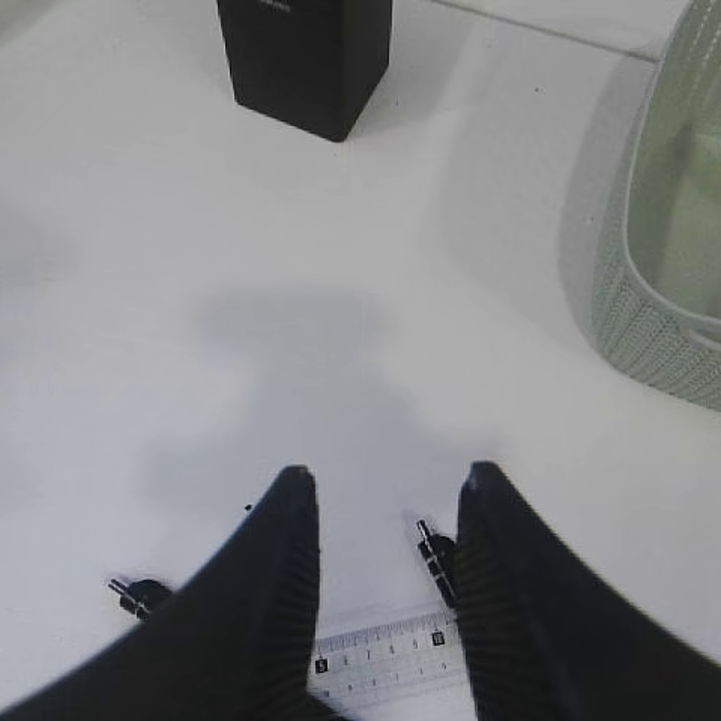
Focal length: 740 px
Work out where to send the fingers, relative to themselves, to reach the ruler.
Right 0.013 meters, down 0.180 meters and forward 0.127 meters.
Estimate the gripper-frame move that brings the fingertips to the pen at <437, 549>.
Right 0.026 meters, down 0.153 meters and forward 0.160 meters.
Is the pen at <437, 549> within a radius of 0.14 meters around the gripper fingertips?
No.
